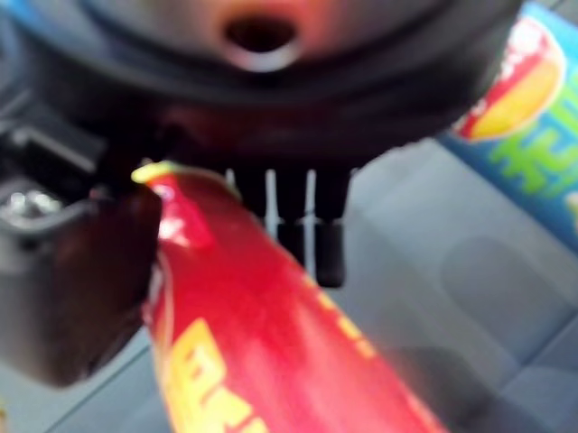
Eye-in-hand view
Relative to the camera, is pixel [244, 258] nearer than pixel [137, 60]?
no
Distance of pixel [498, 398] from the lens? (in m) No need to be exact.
I'd estimate 0.19 m.
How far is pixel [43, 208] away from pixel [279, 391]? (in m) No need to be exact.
Around 0.06 m, point to point.
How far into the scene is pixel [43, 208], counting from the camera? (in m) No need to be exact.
Somewhere near 0.05 m.
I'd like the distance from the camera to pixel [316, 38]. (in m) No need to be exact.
Around 0.05 m.
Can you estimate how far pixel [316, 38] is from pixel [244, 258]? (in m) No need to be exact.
That's roughly 0.05 m.
